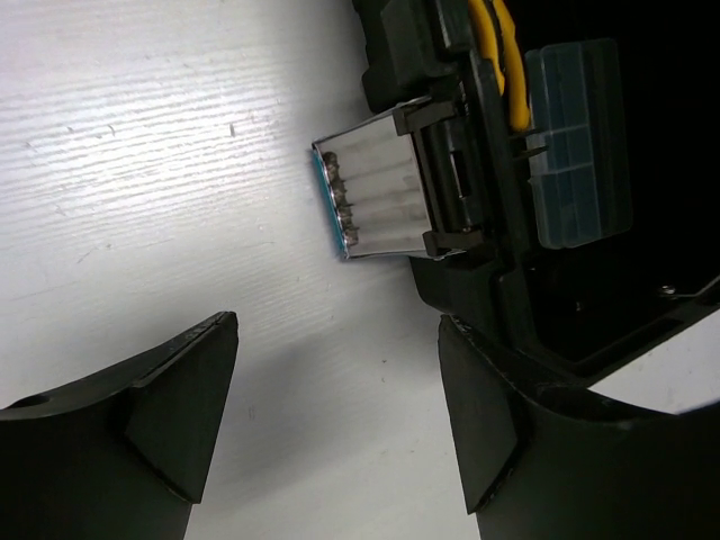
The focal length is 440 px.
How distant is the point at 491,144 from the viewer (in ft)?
0.499

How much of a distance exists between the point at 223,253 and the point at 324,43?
12.5 cm

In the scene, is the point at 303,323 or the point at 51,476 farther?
the point at 303,323

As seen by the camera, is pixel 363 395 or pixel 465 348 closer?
pixel 465 348

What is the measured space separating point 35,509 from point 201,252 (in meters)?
0.171

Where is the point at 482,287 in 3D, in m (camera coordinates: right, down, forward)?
(0.048, 0.005, 0.162)

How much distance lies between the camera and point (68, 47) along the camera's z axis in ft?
0.637

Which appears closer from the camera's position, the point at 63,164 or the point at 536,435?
the point at 536,435

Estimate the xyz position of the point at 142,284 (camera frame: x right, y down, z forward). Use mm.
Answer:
(-102, 5, 215)

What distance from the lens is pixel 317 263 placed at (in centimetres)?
24.8

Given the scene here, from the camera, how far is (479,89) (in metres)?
0.149

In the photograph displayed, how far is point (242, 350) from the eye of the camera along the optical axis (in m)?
0.237

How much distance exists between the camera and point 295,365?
0.249 metres

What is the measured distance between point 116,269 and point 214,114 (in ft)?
0.295

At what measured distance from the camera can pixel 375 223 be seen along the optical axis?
0.216 m

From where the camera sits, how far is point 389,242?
0.211 meters

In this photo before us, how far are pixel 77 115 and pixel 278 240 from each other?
0.108 m

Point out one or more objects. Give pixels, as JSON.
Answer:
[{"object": "pliers", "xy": [503, 62]}]
